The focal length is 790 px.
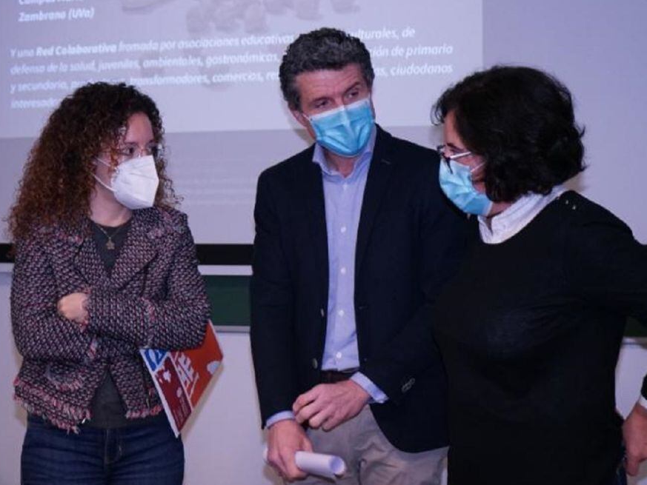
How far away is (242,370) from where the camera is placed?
3.40 m

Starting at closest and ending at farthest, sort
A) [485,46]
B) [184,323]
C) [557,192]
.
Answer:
[557,192] → [184,323] → [485,46]

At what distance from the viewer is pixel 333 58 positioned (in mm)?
1971

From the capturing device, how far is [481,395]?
65.8 inches

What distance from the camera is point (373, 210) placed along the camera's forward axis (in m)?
1.96

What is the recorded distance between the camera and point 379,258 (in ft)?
6.35

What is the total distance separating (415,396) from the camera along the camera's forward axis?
6.42 ft

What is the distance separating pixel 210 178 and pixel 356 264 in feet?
4.76

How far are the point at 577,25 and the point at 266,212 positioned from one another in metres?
1.55

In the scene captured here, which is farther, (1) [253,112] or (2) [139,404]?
(1) [253,112]

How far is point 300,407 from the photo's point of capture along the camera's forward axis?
6.03 ft

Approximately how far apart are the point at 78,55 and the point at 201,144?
0.65 meters

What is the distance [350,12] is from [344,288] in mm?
1498

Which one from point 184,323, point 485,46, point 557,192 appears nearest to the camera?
point 557,192

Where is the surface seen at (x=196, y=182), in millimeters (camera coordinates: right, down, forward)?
(-530, -249, 3263)

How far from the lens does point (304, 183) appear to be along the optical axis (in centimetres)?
206

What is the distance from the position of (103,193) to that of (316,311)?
647 mm

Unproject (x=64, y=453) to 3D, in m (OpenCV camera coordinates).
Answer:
(-0.62, 0.51, 1.88)

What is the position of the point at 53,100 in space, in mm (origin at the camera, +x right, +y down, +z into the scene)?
(-1142, -603, 3302)

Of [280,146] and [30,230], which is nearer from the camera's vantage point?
[30,230]

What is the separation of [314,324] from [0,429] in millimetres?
2283

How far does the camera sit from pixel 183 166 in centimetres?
327

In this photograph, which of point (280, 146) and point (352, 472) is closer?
point (352, 472)
